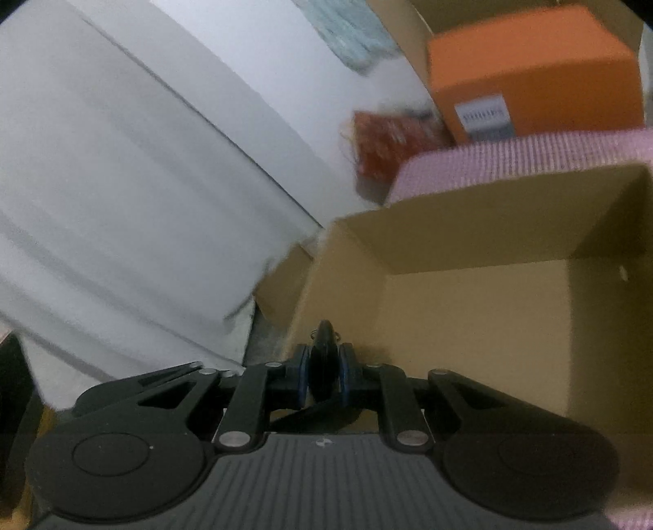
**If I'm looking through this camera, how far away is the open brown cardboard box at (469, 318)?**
27.1 cm

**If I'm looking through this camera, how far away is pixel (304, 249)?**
119.7 cm

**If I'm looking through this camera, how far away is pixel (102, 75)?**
65.1 cm

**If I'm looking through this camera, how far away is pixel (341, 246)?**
30.5 cm

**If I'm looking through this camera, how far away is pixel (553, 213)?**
18.1 cm

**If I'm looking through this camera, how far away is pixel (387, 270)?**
35.0 cm

